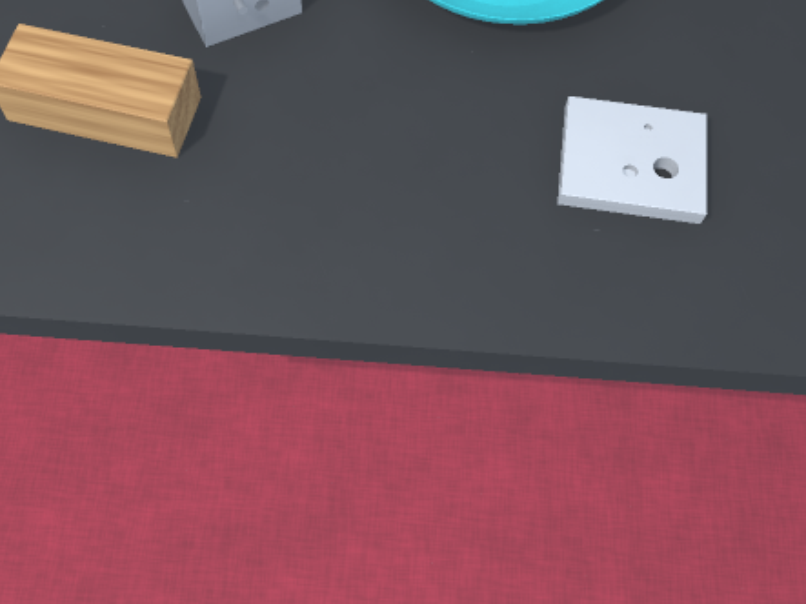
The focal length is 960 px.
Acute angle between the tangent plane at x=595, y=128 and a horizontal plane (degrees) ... 0
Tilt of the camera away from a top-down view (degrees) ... 25
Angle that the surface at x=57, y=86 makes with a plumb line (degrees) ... 89
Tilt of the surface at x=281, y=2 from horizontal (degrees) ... 90
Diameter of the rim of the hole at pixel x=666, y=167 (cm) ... 1.4
